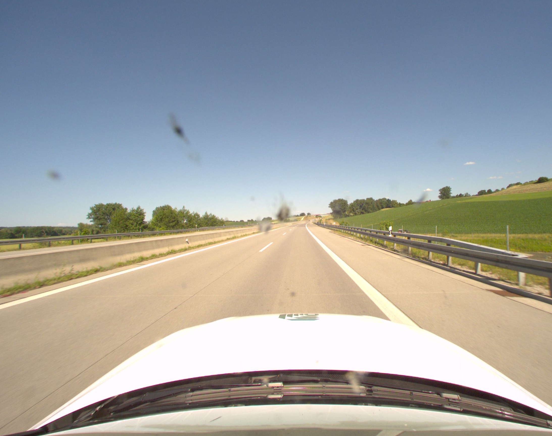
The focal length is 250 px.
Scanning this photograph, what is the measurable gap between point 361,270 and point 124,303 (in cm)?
603

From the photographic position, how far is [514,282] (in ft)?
17.1

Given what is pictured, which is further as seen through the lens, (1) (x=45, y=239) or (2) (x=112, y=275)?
(1) (x=45, y=239)

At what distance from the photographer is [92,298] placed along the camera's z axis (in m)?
5.40

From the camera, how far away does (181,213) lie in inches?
2062

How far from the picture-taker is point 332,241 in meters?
18.4

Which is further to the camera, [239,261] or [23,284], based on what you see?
[239,261]

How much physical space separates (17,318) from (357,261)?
8.67 meters

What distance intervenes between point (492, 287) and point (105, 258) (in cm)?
1172

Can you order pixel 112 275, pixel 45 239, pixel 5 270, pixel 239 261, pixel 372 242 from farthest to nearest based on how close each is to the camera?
1. pixel 45 239
2. pixel 372 242
3. pixel 239 261
4. pixel 112 275
5. pixel 5 270

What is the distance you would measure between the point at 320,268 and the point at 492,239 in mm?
76545

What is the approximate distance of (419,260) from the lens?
9004mm

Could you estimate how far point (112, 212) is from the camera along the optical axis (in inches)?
1571

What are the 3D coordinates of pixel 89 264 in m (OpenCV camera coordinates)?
(-6.06, 1.51, 8.53)

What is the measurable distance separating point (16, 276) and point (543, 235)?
3947 inches

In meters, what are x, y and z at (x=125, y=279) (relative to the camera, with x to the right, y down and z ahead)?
(-4.16, 1.70, 7.19)

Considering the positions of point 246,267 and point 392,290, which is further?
point 246,267

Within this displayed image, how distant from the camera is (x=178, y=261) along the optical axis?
10315 mm

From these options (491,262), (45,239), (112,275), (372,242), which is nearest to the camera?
(491,262)

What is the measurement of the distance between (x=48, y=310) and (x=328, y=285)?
5.46 metres

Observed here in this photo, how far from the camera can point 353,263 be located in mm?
8649

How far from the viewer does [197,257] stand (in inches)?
449

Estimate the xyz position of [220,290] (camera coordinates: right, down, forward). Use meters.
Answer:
(-1.23, 1.62, 5.67)
